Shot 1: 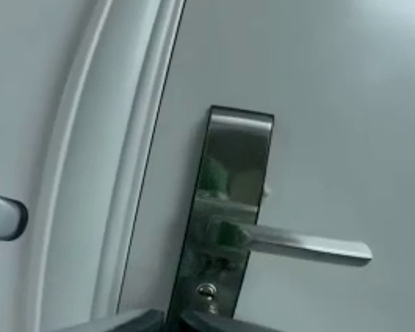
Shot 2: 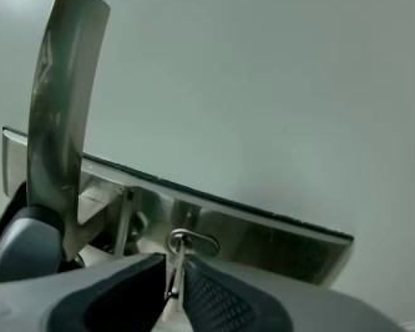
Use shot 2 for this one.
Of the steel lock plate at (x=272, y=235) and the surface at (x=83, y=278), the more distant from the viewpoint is the steel lock plate at (x=272, y=235).
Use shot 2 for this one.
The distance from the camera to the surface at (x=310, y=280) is 16 centimetres.
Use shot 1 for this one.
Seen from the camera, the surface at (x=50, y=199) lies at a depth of 26 centimetres.
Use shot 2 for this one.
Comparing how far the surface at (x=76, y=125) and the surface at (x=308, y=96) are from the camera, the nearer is the surface at (x=76, y=125).
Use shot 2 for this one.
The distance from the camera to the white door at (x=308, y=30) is 11 centimetres.
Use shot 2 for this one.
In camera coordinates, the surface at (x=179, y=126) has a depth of 13 centimetres.
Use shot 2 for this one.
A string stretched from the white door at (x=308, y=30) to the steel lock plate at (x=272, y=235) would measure 15 centimetres.
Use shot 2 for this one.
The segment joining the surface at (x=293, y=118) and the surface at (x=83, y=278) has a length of 15 centimetres.
